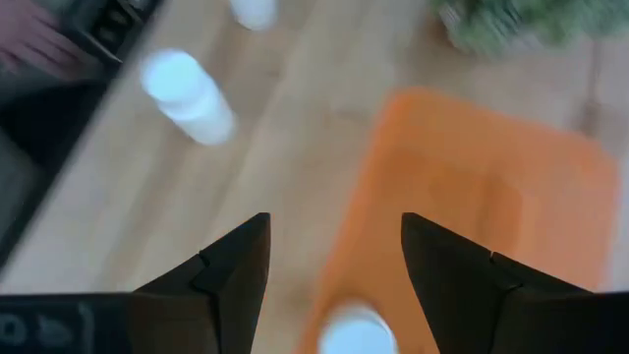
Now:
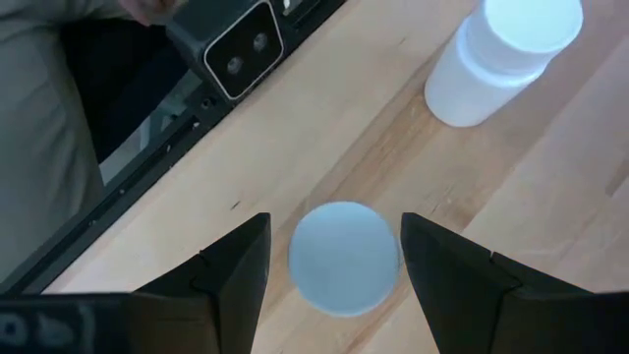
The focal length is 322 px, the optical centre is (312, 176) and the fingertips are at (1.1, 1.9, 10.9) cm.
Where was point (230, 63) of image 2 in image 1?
[108, 36]
